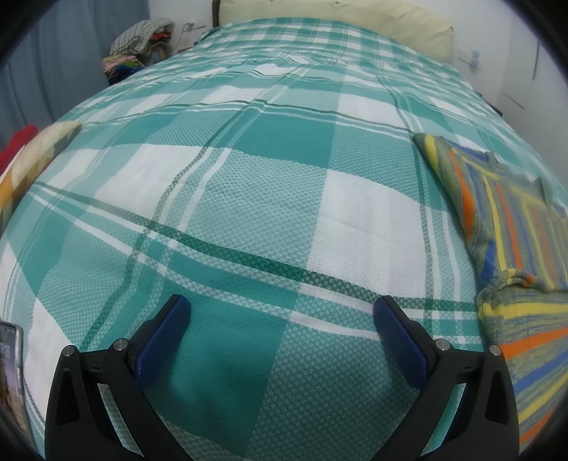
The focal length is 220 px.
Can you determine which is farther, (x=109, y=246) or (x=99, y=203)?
(x=99, y=203)

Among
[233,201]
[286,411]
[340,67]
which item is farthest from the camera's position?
[340,67]

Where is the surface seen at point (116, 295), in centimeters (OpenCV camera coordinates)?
(-9.0, 3.3, 9.2)

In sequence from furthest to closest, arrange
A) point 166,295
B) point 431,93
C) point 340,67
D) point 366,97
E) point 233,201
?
point 340,67 > point 431,93 > point 366,97 > point 233,201 > point 166,295

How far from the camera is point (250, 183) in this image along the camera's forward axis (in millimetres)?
127

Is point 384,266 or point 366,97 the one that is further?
point 366,97

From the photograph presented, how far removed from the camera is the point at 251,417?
0.067 m

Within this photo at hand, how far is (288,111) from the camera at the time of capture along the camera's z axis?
0.185m

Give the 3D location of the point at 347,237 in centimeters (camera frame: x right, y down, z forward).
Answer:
(3.3, 0.1, 10.7)

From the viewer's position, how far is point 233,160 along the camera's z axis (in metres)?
0.141

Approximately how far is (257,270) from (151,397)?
83 millimetres

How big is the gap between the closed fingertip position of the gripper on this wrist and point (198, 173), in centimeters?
9.3

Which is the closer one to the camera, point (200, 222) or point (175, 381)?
point (175, 381)

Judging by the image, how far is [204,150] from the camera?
0.149m

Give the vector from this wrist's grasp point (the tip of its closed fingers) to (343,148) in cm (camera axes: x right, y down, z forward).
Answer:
(4.6, -9.9, 1.9)

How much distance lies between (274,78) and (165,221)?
28.2cm

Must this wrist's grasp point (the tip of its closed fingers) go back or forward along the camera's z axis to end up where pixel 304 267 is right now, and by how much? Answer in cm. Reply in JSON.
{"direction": "back", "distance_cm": 3.1}

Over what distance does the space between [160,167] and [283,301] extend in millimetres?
129

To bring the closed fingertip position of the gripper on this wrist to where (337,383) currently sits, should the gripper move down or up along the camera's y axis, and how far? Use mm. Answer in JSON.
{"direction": "down", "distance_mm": 28}

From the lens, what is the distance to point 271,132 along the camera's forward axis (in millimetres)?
161

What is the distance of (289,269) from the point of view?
0.328 ft

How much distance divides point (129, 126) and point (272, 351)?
28.9 cm

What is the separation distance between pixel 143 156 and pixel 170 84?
0.956ft

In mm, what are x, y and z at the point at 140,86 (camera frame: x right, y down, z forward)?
(-361, -381, 377)

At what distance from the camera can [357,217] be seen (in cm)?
11.4

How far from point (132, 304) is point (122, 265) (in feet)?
0.079

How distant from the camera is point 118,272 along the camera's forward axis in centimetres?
9.8
